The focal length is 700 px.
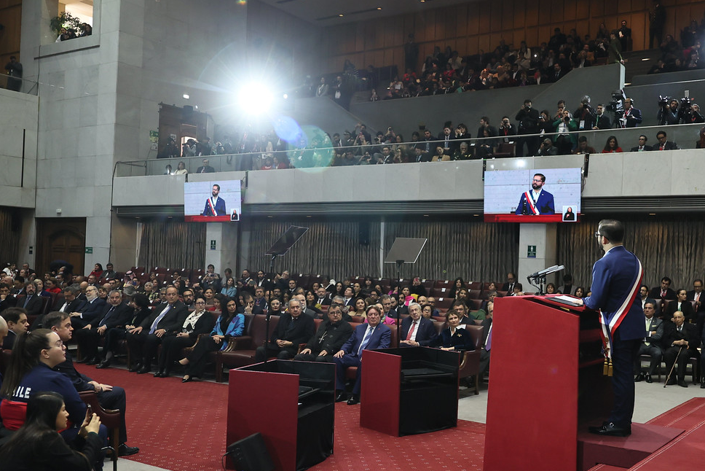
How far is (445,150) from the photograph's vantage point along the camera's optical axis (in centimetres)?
1432

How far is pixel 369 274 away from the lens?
16.8 m

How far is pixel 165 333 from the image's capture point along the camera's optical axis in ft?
32.9

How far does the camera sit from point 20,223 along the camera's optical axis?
2159cm

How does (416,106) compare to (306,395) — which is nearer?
(306,395)

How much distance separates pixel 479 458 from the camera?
5.47m

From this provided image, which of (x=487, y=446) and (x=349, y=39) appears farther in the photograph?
(x=349, y=39)

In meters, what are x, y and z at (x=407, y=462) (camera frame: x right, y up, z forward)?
(0.44, -1.78, 5.45)

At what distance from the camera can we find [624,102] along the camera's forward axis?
41.8ft

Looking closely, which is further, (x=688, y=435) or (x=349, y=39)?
(x=349, y=39)

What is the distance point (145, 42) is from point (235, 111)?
3.45m

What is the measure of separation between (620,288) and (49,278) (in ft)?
47.6

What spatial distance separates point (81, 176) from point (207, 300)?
11497mm

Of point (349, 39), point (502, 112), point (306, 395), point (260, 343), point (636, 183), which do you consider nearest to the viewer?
point (306, 395)

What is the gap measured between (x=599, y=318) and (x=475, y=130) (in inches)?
521

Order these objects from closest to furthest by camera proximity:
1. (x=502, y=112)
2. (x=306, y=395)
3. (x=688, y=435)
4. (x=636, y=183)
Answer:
(x=688, y=435)
(x=306, y=395)
(x=636, y=183)
(x=502, y=112)

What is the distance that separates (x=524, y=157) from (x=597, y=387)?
9.19 metres

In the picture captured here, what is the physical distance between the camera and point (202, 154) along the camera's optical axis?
722 inches

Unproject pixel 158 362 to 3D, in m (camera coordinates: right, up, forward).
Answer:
(-2.67, -1.78, 10.08)

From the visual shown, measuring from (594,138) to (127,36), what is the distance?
1334 cm

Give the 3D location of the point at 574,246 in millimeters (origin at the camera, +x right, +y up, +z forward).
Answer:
(4528, -212, 13825)

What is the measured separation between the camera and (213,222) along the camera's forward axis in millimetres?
18147

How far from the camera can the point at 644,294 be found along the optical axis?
1059 cm
